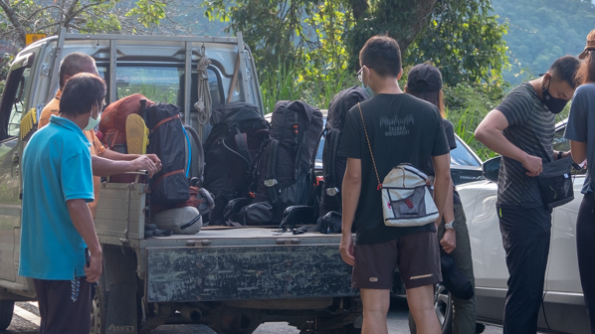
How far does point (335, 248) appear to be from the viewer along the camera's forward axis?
19.6 ft

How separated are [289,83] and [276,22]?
4099mm

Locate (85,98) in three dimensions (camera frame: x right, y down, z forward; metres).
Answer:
(-1.05, -0.34, 5.11)

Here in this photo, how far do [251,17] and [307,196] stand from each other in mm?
15198

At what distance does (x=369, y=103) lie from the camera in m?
5.37

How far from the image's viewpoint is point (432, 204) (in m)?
5.26

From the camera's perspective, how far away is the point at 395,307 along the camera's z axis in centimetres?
944

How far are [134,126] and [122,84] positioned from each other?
5.65ft

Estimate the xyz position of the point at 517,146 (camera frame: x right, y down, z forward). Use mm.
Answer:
(1283, -119, 6017)

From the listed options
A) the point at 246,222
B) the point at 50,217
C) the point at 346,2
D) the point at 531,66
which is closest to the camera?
the point at 50,217

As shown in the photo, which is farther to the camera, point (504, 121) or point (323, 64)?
point (323, 64)

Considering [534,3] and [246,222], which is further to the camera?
[534,3]

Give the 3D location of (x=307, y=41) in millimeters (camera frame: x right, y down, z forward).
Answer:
(231, -2779, 22892)

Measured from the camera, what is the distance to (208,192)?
22.4 ft

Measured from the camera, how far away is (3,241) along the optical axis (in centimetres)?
743

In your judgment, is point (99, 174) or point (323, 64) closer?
point (99, 174)

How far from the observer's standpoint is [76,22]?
2398 cm

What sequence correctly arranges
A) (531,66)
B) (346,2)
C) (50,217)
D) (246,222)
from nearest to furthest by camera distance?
1. (50,217)
2. (246,222)
3. (346,2)
4. (531,66)

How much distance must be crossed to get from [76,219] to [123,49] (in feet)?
10.3

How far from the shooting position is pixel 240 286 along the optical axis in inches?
227

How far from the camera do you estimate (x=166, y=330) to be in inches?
328

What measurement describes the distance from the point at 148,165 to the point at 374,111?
4.29 ft

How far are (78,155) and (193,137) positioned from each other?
198 cm
